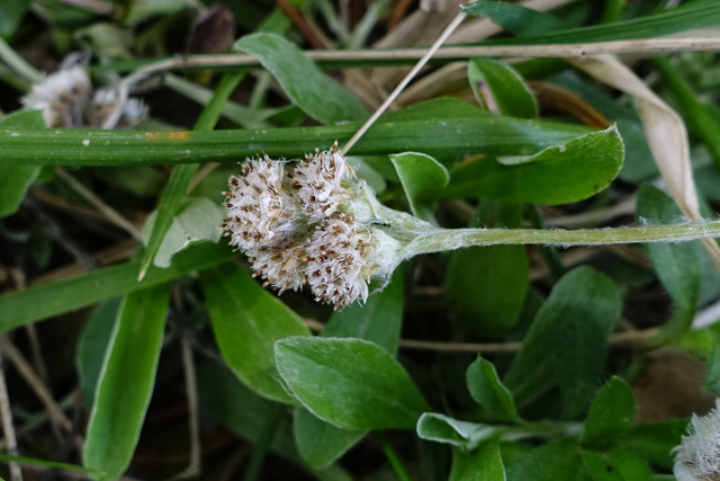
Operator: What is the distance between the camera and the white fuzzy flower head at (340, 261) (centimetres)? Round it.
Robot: ~9 centimetres
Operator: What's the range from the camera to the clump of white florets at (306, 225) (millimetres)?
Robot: ~97 millimetres
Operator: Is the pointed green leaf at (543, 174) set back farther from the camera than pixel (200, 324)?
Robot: no
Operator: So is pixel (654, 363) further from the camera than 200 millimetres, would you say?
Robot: no
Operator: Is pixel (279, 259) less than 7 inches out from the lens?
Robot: yes
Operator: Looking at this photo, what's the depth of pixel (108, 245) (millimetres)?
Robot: ~144 millimetres
